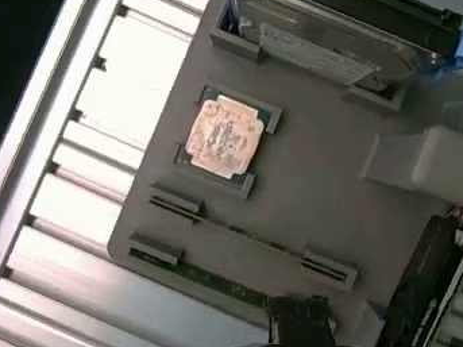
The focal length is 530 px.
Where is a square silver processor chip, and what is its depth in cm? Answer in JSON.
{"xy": [228, 127], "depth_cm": 34.7}
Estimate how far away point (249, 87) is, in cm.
36.0
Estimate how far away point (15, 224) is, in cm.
36.5
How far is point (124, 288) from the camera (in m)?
0.366
